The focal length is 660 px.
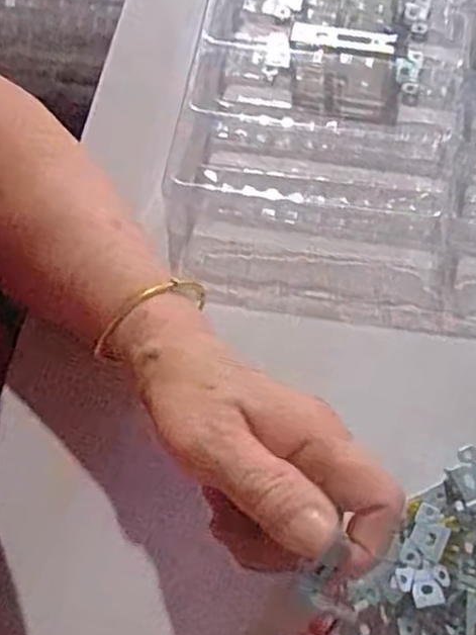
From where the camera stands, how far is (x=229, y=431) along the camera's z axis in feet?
0.839

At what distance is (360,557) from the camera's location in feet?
0.821

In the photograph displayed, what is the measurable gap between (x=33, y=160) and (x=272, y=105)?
6.51 inches

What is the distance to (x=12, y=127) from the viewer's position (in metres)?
0.393

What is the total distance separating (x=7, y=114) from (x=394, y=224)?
0.233 metres

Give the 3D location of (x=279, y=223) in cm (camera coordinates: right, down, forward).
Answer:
(2.9, -5.7, 42.4)

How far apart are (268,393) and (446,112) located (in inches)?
10.65

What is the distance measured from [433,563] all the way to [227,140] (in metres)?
0.294

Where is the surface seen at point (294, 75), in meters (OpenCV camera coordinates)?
(0.042, -0.162, 0.463)

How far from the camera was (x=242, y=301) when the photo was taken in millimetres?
405

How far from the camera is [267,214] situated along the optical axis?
0.427 m

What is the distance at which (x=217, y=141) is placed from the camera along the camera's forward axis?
1.475 feet

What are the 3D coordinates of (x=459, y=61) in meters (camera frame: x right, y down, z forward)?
(0.153, -0.172, 0.452)

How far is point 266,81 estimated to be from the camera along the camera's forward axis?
0.465 metres

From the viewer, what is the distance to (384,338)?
15.16 inches

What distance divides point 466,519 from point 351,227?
0.191 meters

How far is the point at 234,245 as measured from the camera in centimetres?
42.1
